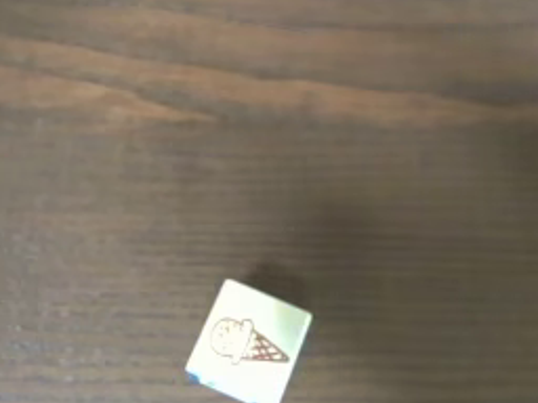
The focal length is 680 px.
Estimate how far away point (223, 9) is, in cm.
29.4
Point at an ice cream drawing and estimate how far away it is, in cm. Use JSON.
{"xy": [238, 343], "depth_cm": 20.7}
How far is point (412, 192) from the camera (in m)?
0.266
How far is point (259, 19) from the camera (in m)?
0.293
